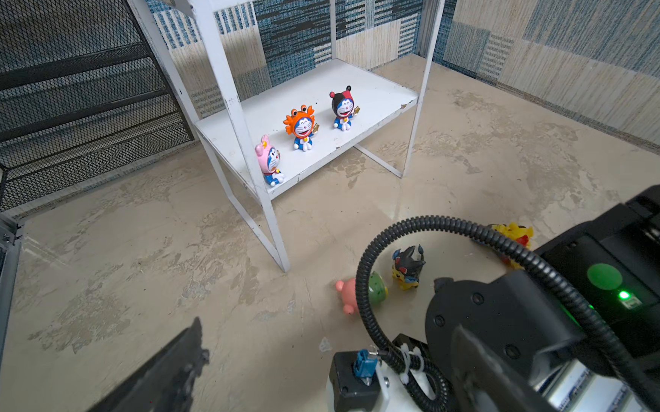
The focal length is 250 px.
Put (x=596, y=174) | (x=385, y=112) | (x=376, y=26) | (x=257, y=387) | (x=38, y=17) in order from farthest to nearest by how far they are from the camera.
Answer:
(x=376, y=26) > (x=596, y=174) > (x=38, y=17) > (x=385, y=112) > (x=257, y=387)

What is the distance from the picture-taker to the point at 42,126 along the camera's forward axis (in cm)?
46.9

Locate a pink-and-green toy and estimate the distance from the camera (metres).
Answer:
[348, 297], 0.339 metres

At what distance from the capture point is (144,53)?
1.590ft

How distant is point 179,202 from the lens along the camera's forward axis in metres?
0.510

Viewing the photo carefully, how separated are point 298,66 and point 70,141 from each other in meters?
0.536

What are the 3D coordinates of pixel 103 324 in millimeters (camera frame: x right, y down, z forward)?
(-331, 162, 372)

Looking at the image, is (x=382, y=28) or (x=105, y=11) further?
(x=382, y=28)

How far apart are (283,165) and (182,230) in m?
0.280

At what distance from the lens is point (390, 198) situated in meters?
0.483

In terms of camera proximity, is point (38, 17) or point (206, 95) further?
point (206, 95)

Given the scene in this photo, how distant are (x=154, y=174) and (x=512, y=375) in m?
0.679

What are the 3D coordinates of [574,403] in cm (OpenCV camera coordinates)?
(27.4, 20.7, 29.4)

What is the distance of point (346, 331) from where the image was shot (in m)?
0.346

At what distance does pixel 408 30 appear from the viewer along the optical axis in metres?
0.834

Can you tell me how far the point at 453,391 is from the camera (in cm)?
18.2

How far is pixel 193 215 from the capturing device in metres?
0.487

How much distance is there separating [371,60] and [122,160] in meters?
0.744
